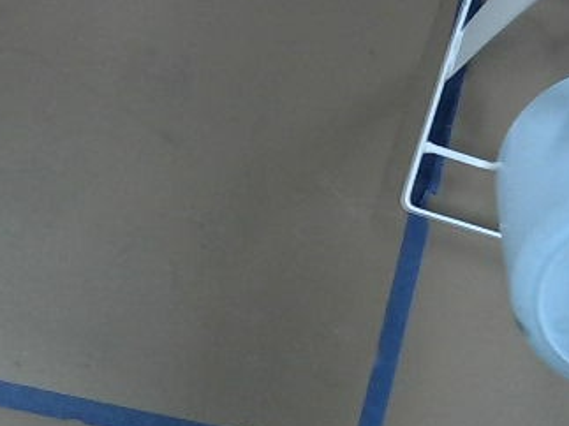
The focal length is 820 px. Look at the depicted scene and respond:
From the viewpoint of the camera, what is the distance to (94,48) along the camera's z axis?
0.343 m

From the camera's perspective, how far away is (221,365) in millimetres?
338

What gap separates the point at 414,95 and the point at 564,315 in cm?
16.6

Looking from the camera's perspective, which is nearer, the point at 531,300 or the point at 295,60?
the point at 531,300

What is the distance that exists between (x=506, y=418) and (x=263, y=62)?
18.0 cm

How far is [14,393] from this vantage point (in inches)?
13.36

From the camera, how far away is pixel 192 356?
0.338 meters

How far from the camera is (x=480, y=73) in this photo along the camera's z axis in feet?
1.113

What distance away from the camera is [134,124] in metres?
0.341

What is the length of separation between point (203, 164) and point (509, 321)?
0.143 meters

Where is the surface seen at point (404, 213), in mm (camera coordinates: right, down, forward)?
(50, 0, 339)

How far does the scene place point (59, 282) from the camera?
1.116 ft

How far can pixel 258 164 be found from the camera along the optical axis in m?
0.340

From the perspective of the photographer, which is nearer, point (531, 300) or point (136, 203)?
point (531, 300)

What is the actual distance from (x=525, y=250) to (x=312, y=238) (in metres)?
0.153

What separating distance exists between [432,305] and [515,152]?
112mm

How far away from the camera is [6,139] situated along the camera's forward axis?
34.2 cm

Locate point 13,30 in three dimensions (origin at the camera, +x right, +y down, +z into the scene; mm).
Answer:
(-107, -73, 343)

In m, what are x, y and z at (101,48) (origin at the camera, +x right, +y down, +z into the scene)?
(-0.073, -0.066, 0.342)

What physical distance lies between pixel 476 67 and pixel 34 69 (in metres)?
0.179

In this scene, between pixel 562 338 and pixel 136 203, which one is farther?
pixel 136 203
